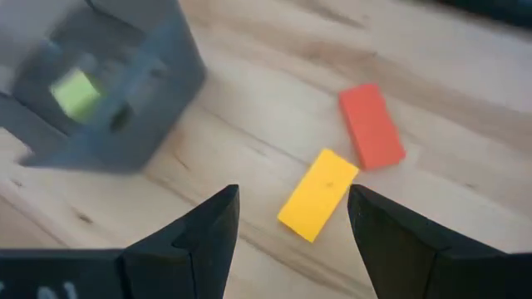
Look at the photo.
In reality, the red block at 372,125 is 32 millimeters wide.
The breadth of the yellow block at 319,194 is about 30 millimeters.
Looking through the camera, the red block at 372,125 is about 193 millimeters away.
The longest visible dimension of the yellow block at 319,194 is 61 millimeters.
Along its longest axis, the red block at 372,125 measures 63 millimeters.
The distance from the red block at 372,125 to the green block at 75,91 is 231 millimeters.
